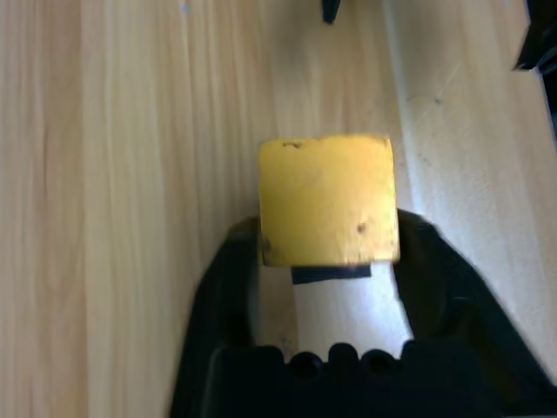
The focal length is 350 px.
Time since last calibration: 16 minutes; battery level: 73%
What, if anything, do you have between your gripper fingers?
There is a yellow block between my gripper fingers.
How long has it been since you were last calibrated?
16 minutes
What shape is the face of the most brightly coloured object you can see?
It looks roughly square.
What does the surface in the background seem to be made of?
Light-coloured wood
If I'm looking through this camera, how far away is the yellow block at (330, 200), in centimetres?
I'd say 10.5 centimetres.
